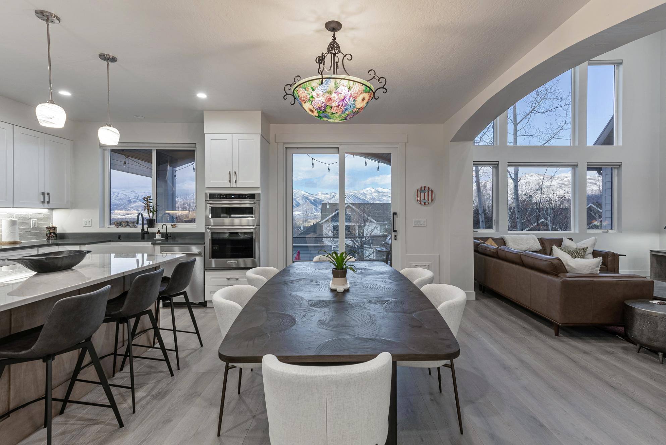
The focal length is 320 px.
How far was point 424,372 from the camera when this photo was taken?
2.61 meters

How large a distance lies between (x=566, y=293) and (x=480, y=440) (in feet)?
7.09

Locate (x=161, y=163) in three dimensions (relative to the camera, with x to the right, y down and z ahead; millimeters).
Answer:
(-2689, -927, 5086)

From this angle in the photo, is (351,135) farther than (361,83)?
Yes

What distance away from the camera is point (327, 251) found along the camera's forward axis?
5.18 metres

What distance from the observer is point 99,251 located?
4477mm

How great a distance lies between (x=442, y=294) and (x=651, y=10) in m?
2.00

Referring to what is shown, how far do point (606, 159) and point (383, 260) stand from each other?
16.6 ft

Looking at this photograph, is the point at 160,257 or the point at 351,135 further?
the point at 351,135

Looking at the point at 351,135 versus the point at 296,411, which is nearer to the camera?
the point at 296,411

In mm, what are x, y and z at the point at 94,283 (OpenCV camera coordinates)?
(-1413, 359, 1915)

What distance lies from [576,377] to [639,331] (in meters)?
0.93

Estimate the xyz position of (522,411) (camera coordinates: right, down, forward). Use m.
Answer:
(1.19, 1.19, 2.03)

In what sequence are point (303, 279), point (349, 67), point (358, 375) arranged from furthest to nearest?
point (349, 67) > point (303, 279) > point (358, 375)

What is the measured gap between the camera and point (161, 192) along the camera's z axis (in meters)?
5.10

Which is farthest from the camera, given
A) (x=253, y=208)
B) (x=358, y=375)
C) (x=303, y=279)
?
(x=253, y=208)

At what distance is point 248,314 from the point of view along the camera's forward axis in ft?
5.68

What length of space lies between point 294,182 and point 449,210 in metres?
2.41

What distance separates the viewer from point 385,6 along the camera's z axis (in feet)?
7.05

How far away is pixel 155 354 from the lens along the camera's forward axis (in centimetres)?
292

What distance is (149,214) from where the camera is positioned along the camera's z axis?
4.98 meters

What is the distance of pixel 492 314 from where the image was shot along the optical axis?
412cm

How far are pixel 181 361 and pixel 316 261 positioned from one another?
1637mm
